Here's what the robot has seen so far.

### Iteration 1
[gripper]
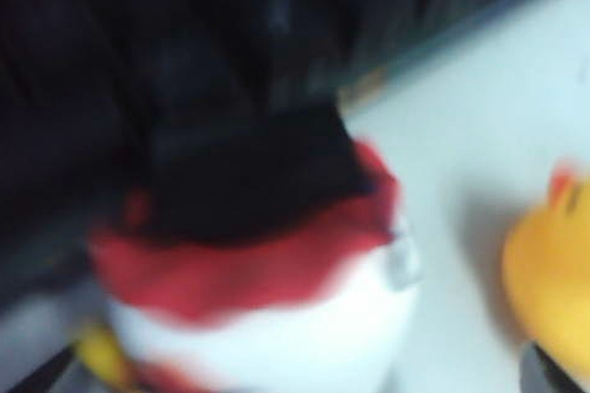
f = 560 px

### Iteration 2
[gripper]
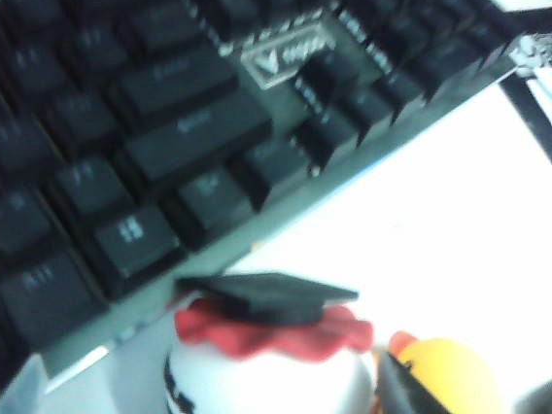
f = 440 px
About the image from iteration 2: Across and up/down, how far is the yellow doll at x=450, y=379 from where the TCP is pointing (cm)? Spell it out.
Right six centimetres, then down two centimetres.
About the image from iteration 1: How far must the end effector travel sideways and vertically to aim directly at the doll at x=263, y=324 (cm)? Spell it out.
Left one centimetre, then up one centimetre.
